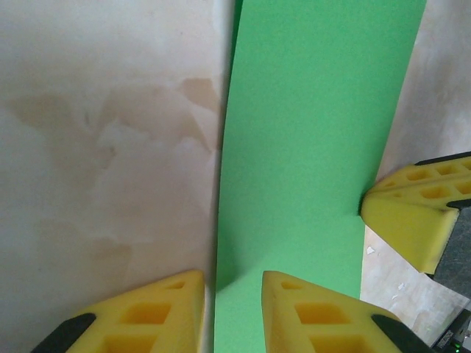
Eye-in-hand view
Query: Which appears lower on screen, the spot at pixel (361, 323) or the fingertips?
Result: the spot at pixel (361, 323)
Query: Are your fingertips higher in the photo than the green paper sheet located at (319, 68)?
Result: no
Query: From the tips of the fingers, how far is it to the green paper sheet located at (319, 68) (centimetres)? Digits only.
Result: 7.9
